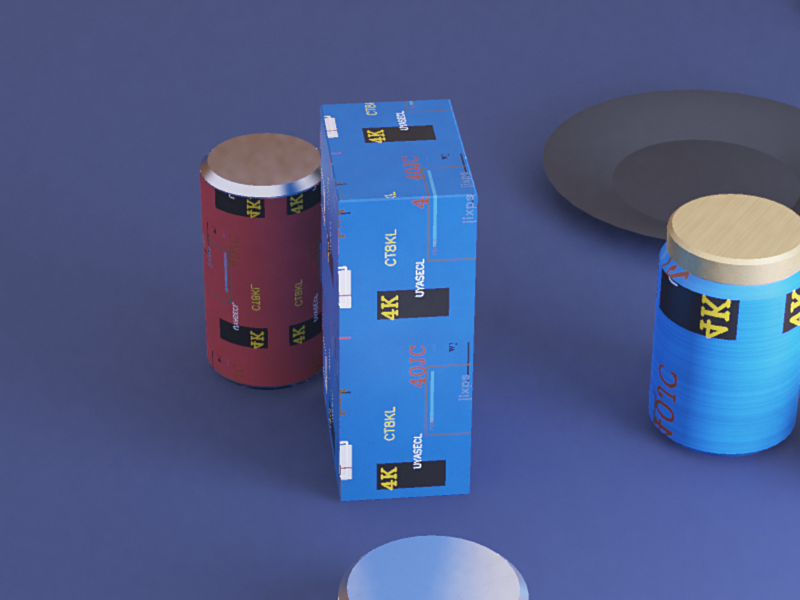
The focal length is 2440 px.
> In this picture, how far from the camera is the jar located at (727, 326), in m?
I'd estimate 1.19 meters.
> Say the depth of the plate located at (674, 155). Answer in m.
Approximately 1.51 meters.
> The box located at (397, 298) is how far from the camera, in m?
Around 1.14 meters.
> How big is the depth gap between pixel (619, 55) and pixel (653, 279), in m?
About 0.25 meters further away.
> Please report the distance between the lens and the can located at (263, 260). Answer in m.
The depth is 1.24 meters.
